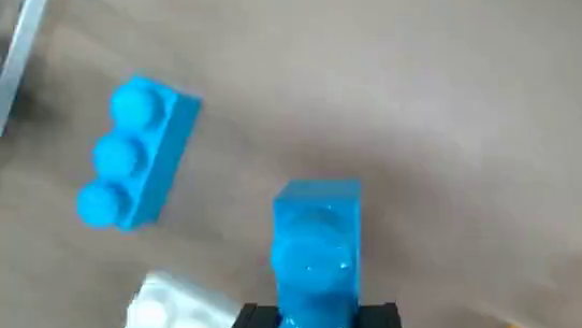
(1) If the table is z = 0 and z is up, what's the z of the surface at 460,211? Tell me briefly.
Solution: Measured up from the table, the surface at 460,211 is at 0 mm.
